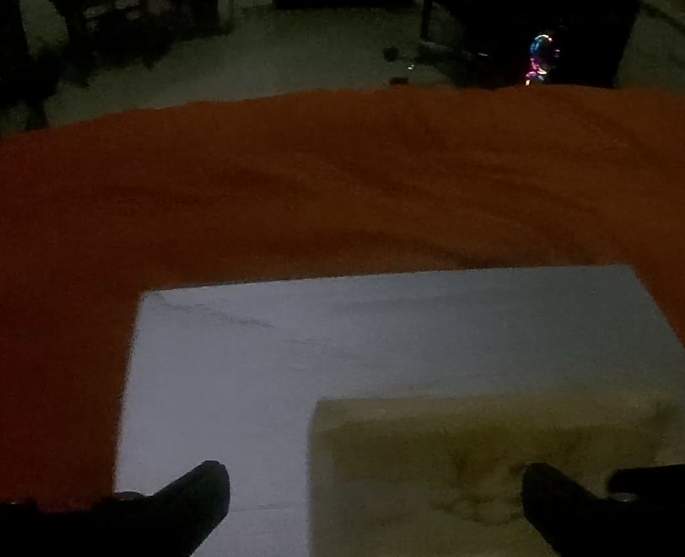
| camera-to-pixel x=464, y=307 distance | 0.3 meters |
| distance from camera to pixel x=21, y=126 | 1.3 meters |
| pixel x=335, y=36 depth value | 2.2 meters |
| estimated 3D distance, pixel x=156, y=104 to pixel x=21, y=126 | 0.5 meters |
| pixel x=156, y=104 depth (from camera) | 1.7 meters |
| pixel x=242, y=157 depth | 0.5 meters |
